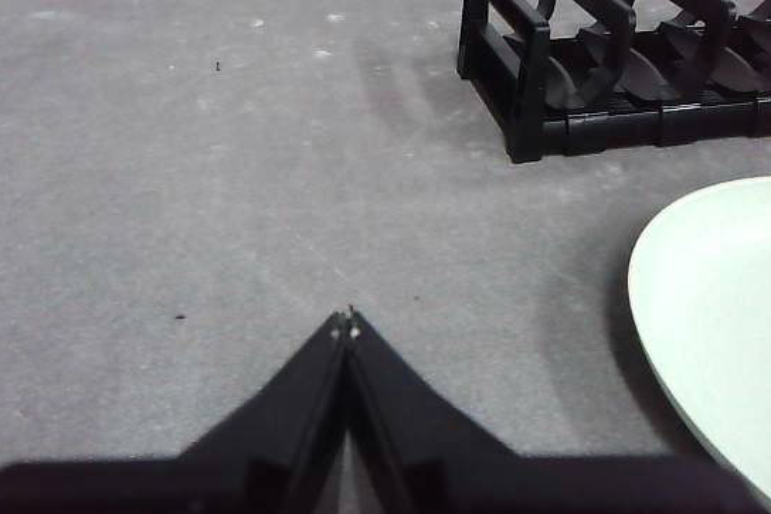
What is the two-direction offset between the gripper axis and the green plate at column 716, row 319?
right: 5.9 inches; down: 2.5 inches

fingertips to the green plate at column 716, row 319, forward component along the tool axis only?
roughly 4.5 inches

